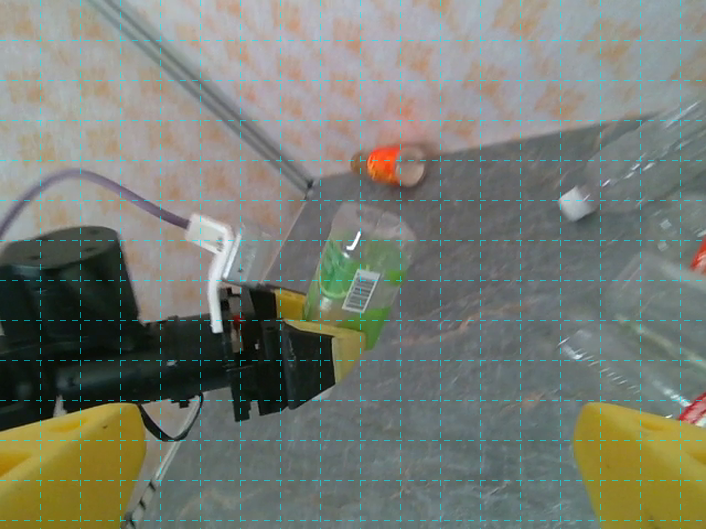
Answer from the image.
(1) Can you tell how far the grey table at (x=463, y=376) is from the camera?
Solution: 0.45 meters
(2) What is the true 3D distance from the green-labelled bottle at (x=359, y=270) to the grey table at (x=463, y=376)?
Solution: 0.21 meters
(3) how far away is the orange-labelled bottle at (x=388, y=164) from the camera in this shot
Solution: 0.65 meters
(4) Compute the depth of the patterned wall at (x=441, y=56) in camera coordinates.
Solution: 0.53 meters
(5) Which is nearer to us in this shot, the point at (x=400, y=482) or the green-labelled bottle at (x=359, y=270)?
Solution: the green-labelled bottle at (x=359, y=270)
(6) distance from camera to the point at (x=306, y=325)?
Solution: 0.30 meters
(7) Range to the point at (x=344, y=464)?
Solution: 0.48 meters
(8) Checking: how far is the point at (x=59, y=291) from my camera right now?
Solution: 0.24 meters
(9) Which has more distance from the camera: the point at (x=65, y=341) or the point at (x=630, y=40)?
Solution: the point at (x=630, y=40)
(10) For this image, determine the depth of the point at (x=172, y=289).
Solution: 0.79 meters
